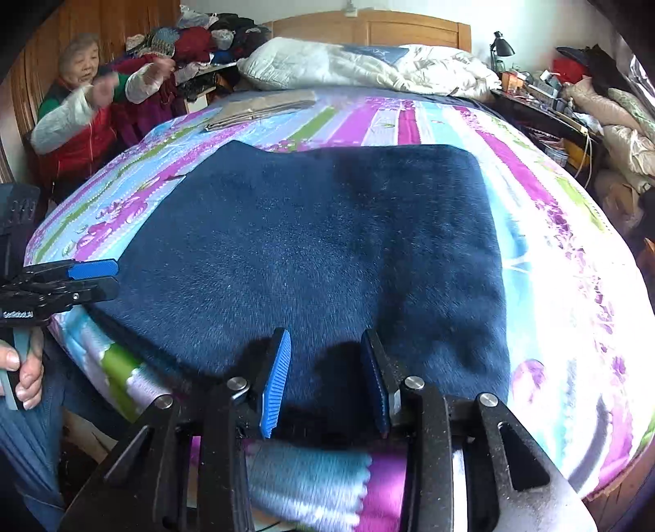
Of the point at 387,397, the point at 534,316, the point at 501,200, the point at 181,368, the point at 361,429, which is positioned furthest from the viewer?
the point at 501,200

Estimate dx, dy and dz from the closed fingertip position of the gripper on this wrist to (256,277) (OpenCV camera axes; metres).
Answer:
(-0.043, -0.033, 0.018)

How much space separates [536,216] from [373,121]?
412 mm

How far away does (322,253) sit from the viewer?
15.7cm

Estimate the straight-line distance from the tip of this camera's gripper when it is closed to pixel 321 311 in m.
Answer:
0.017

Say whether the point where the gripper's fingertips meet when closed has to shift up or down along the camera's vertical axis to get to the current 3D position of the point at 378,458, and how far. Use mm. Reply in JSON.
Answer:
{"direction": "down", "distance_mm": 55}

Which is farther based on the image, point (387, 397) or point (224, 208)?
point (224, 208)

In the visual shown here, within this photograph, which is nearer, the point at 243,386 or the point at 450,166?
the point at 243,386

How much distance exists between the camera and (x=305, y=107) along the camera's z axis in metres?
0.594

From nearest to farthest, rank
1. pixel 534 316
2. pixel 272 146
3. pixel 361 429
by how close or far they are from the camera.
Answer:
1. pixel 361 429
2. pixel 534 316
3. pixel 272 146

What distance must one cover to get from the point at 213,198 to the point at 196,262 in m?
0.078

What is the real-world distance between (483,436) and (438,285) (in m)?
0.086

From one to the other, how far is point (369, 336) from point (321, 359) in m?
0.027

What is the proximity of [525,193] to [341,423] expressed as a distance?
0.364 m

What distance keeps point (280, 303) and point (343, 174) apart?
0.129 m

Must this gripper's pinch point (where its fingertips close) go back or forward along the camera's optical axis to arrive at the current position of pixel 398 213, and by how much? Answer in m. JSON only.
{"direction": "forward", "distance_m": 0.035}

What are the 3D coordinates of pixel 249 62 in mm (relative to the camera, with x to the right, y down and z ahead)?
(-449, -1216, 1033)

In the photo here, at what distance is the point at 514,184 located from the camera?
277 millimetres

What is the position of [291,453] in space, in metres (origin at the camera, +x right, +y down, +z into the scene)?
(-0.018, 0.090, 0.101)

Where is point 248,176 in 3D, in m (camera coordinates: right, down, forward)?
(-0.076, -0.093, 0.225)

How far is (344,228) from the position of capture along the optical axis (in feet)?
0.553

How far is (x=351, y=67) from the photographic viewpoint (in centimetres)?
92.2

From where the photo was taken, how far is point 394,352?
0.110 metres

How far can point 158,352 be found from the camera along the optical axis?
0.384 feet

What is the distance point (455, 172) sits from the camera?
0.170 m

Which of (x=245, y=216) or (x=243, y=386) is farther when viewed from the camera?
(x=245, y=216)

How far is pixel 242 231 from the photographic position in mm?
174
